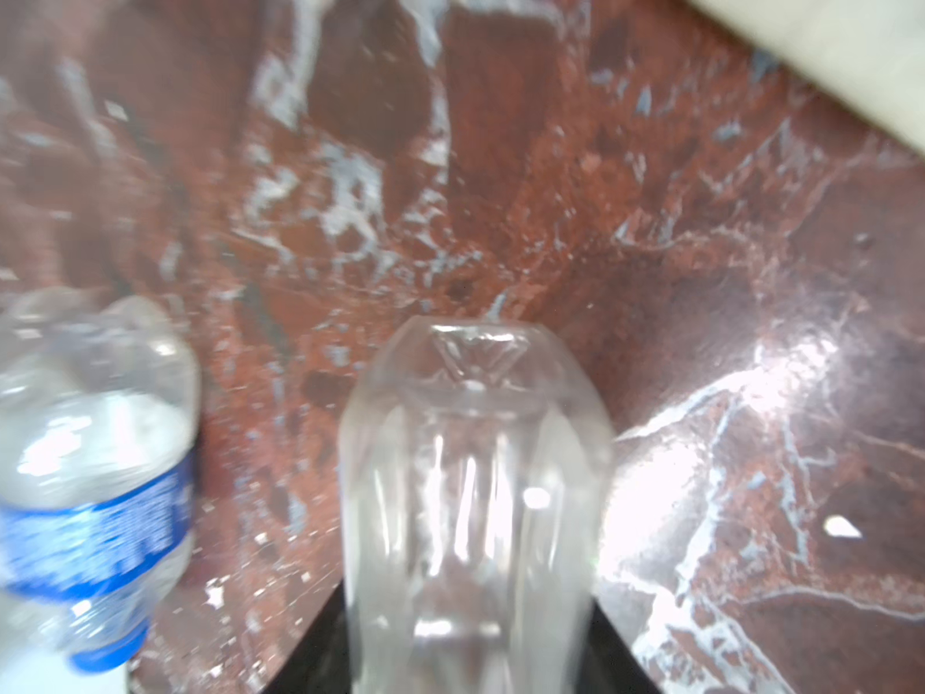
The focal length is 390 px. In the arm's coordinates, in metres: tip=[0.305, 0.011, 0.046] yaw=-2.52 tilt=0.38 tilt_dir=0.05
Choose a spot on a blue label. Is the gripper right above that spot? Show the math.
Blue label: pixel (74, 553)
Where the gripper would land: (486, 484)
Offset right in the picture: about -0.119 m
Offset up in the picture: about -0.015 m
Picture right, in the arm's axes = (cos(yaw), sin(yaw)) = (cos(-2.52), sin(-2.52)) = (-0.813, -0.582)
Picture up, in the arm's axes = (-sin(yaw), cos(yaw)) = (0.582, -0.813)
Move = offset right * picture right + offset up * picture up = -0.119 * (-0.813, -0.582) + (-0.015) * (0.582, -0.813) = (0.088, 0.081) m
Target = tip + move = (0.305, 0.011) + (0.088, 0.081) = (0.393, 0.092) m
Length of the move = sqrt(0.088^2 + 0.081^2) = 0.120 m
Lined up (within 0.02 m)? 0.120 >= 0.02, so no
